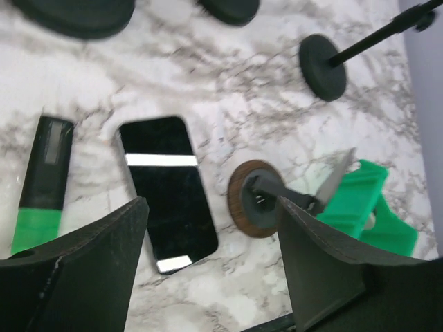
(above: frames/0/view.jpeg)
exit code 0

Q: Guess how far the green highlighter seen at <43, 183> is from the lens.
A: 0.197 m
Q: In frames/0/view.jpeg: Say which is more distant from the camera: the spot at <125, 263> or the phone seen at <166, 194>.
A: The phone seen at <166, 194>
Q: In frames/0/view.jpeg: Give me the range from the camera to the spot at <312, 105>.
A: 0.425 m
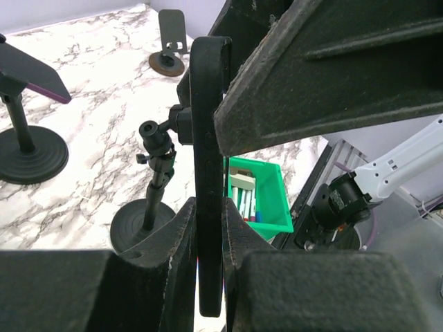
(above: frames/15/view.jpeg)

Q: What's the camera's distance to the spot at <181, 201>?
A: 0.506 m
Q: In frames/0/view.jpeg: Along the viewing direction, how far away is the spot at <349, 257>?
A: 0.068 m
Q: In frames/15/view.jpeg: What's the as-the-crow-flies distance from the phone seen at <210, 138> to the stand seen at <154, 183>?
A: 0.236 m
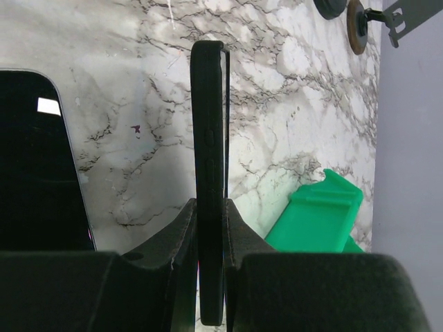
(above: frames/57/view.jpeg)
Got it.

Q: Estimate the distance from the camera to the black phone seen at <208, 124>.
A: 0.104 m
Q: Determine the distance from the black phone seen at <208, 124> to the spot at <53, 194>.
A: 0.091 m
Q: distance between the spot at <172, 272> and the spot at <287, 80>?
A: 0.297 m
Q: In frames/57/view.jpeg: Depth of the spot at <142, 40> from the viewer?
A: 0.179 m
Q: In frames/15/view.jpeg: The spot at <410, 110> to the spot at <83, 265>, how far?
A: 0.093 m
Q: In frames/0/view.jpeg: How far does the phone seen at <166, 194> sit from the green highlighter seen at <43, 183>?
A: 0.099 m
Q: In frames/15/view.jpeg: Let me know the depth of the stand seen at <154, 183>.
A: 0.324 m
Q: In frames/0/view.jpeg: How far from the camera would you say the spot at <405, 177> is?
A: 0.579 m
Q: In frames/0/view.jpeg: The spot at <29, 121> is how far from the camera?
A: 0.210 m
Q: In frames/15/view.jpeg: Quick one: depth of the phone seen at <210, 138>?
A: 0.103 m
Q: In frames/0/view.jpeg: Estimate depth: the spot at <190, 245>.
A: 0.263 m
